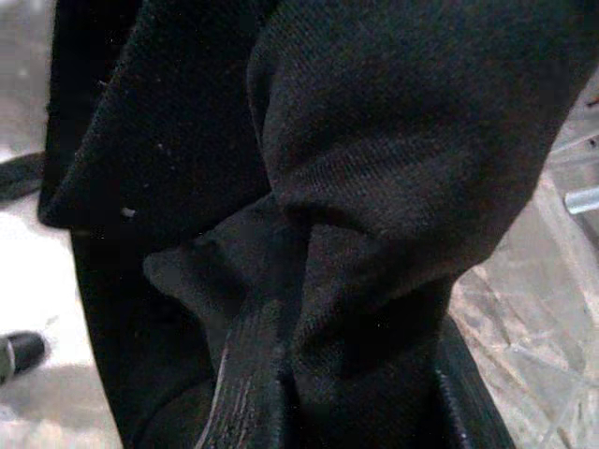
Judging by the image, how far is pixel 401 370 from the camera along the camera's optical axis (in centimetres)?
5.6

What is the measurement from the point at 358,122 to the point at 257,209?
0.060 metres

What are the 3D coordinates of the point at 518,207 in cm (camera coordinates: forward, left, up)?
(6.2, -3.6, 0.2)

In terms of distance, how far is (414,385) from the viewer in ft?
0.187

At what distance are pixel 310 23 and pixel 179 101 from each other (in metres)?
0.031

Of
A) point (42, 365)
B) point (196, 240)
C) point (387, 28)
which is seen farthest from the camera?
point (42, 365)

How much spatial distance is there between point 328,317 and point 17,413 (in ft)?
2.452

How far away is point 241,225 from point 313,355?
0.061 meters

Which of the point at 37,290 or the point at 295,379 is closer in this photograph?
the point at 295,379

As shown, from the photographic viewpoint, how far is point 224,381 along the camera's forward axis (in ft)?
0.202

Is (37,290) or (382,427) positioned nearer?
(382,427)

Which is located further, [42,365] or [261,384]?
[42,365]

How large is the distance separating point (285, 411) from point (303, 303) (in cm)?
1.6

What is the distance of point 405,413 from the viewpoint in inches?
2.25

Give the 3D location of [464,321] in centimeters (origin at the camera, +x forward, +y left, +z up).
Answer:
(110.0, -48.6, -29.7)

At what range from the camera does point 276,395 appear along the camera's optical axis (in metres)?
0.055

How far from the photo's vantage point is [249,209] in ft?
0.360

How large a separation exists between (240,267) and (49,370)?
671 millimetres

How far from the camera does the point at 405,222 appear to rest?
52 mm

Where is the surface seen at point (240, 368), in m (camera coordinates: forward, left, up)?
(0.062, 0.009, -0.024)

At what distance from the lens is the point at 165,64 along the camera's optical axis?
67mm

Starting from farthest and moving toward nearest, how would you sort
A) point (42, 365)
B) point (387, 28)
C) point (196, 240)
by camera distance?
point (42, 365)
point (196, 240)
point (387, 28)

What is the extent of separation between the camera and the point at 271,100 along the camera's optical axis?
0.059 m
